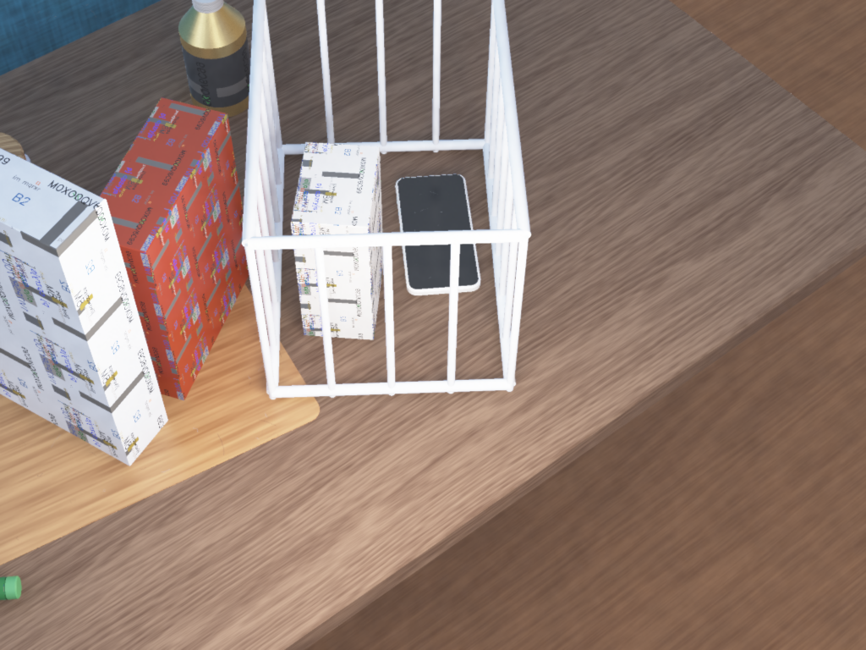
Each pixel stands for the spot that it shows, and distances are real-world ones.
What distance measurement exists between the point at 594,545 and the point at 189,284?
90.3 cm

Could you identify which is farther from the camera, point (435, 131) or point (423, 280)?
point (435, 131)

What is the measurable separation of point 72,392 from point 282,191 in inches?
13.04

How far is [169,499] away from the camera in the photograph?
1154 millimetres

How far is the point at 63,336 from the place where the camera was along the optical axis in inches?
40.94

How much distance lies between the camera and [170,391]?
120.5 centimetres

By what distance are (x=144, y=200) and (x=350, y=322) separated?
239mm

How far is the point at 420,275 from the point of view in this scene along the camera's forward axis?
4.220ft

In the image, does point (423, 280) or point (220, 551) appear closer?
point (220, 551)

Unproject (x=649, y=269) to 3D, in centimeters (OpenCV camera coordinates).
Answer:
(20.7, -5.3, 130.4)

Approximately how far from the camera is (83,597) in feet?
3.61

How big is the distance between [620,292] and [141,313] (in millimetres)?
450

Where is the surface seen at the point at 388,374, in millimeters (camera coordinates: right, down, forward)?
(-39, 43, 1191)

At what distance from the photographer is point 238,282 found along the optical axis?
4.163 ft

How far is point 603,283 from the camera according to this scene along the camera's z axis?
4.245 ft

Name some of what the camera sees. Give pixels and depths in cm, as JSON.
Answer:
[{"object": "bottle", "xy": [216, 56], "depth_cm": 135.0}]

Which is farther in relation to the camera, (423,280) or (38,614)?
(423,280)

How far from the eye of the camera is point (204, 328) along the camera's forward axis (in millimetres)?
1212
